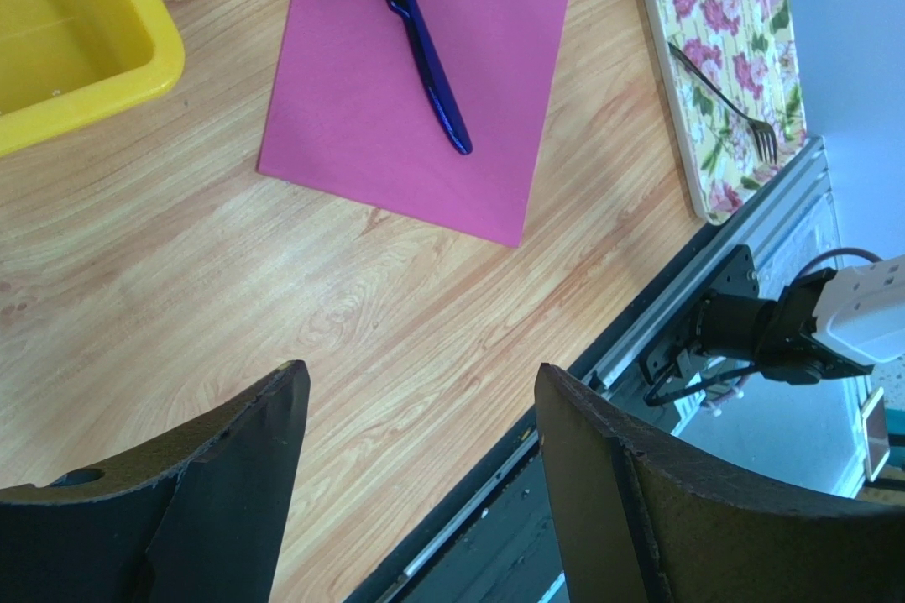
The dark blue knife near (436, 87) lies, in relation to the yellow bin near (7, 70), on the right side of it in the image.
the yellow bin near (7, 70) is the destination; in depth from the camera, the dark blue knife near (436, 87) goes closer
